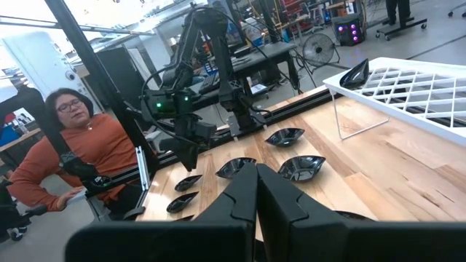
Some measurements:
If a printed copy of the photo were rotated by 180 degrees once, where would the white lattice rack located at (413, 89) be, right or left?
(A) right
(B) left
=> B
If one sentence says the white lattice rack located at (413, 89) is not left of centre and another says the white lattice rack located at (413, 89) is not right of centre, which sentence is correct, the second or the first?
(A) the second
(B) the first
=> B
